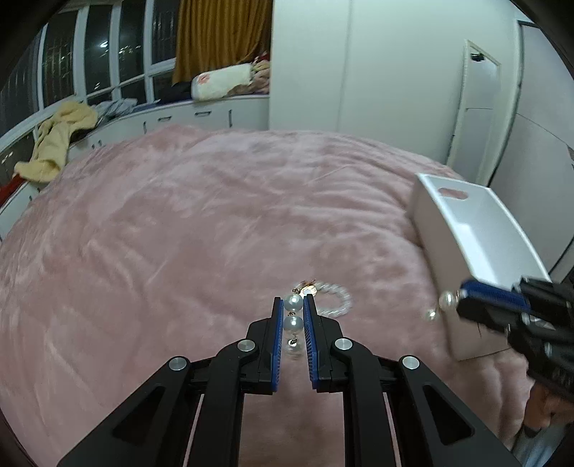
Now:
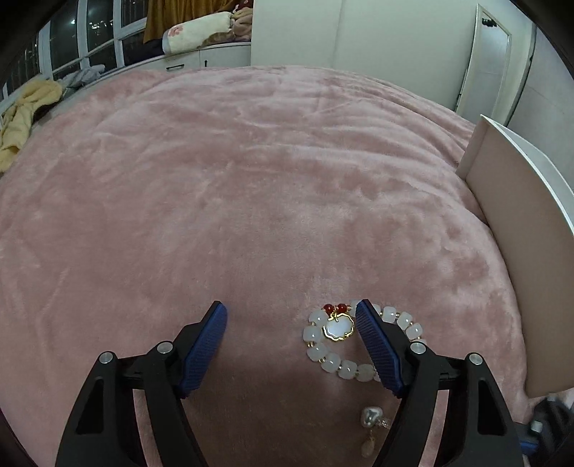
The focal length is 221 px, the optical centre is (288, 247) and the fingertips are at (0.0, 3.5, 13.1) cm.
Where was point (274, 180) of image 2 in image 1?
[282, 226]
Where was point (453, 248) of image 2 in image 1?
[379, 260]
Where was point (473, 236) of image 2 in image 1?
[399, 254]
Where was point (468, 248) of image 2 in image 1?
[391, 260]
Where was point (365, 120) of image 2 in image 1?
[343, 184]
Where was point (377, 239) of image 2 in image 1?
[330, 255]
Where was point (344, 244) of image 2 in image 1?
[313, 256]
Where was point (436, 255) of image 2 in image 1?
[364, 263]
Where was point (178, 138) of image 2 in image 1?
[227, 197]
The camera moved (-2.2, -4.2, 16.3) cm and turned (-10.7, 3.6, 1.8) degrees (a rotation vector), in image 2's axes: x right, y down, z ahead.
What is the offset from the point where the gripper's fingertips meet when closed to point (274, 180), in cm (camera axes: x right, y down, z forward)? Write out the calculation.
Same point in image 1: (282, 226)
Lens distortion: small
Corrected for the turn = (282, 226) rotated by (10.7, -3.6, -1.8) degrees = (266, 183)
Shift in x = 266 - 274 = -8 px, too small to triangulate
Depth ≈ 16.4 cm
Right of the camera = (x - centre x) × depth / focal length = (274 - 288) × 16.4 / 221 = -1.0 cm
Down from the camera = (y - centre y) × depth / focal length = (180 - 247) × 16.4 / 221 = -5.0 cm
Offset = (right, down, depth) - fingertips = (-1.0, -5.0, 16.4) - (0.0, 3.5, 13.1) = (-1.0, -8.5, 3.3) cm
Between the fingers? no
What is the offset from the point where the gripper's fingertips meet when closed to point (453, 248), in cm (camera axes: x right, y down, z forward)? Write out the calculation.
Same point in image 1: (379, 260)
Lens distortion: too large to triangulate
Depth ≈ 14.0 cm
Right of the camera ≈ 13.1 cm
Down from the camera ≈ 0.1 cm
Offset = (right, down, depth) - fingertips = (13.1, 0.1, 14.0) - (0.0, 3.5, 13.1) = (13.1, -3.4, 0.9) cm
Between the fingers? no
